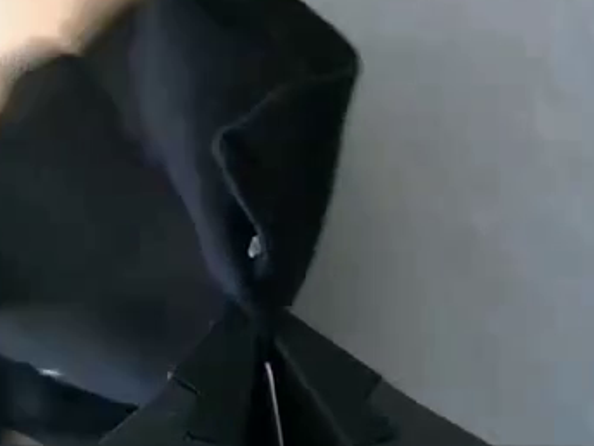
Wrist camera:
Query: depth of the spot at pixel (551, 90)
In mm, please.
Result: Looks like 289 millimetres.
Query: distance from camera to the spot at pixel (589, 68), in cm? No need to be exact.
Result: I'd say 29 centimetres.
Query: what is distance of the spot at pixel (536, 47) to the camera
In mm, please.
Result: The camera is 298 millimetres from the spot at pixel (536, 47).
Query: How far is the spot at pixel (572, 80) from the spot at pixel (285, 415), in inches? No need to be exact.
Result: Roughly 10 inches in a straight line.
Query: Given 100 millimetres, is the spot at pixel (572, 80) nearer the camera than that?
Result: nope
